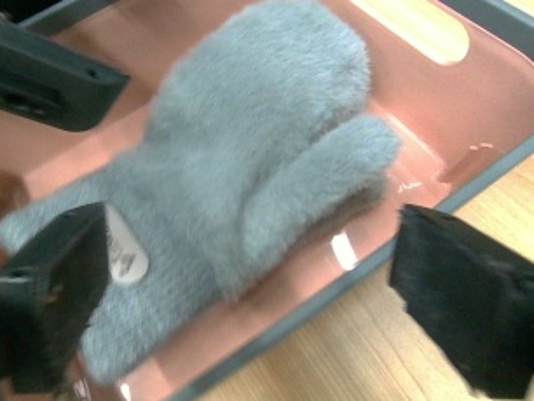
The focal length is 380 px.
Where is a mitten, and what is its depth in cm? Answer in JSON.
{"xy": [253, 164], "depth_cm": 17.6}
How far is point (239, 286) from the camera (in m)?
0.171
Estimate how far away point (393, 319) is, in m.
0.194
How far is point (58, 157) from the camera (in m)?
0.258
